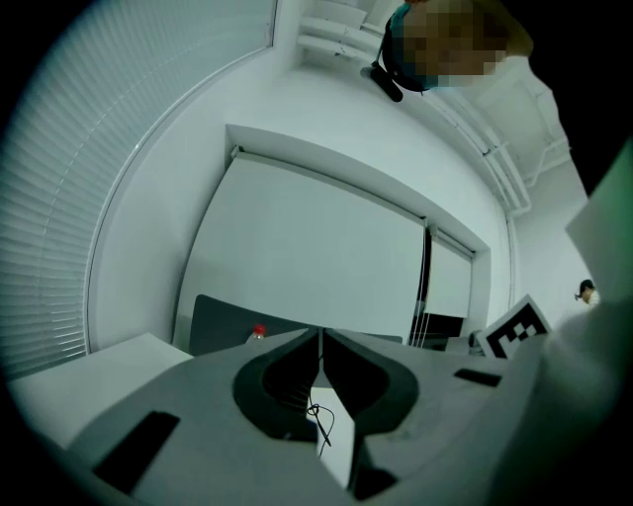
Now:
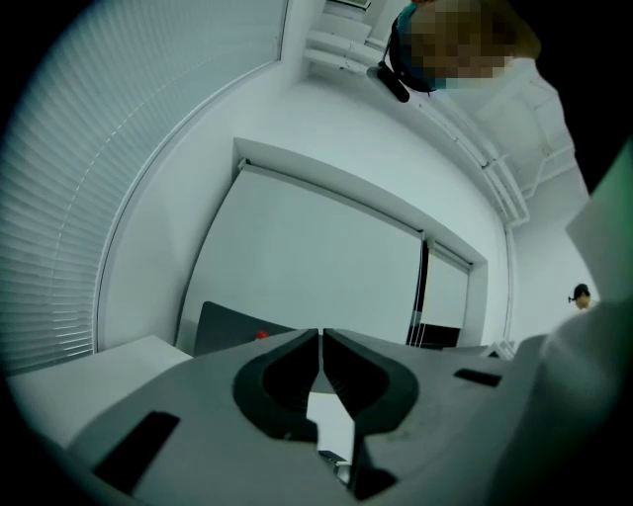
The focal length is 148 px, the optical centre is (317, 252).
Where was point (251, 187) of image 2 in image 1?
[246, 175]
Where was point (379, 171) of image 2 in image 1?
[379, 155]
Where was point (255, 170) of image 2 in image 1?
[249, 157]
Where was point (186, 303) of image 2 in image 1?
[181, 297]
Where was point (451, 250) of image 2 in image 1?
[454, 238]
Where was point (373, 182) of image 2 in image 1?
[373, 166]
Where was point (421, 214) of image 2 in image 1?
[424, 200]
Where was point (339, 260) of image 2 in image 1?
[340, 248]
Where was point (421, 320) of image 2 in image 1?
[425, 310]
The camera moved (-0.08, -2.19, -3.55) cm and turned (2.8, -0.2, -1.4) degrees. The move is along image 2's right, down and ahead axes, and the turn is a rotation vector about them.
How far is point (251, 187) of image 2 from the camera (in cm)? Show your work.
In image 1: (246, 175)
Lens distortion: too large to triangulate
Estimated depth ≈ 71.4 cm
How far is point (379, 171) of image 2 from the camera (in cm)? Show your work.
In image 1: (379, 155)
Lens distortion: too large to triangulate
Estimated depth ≈ 73.7 cm
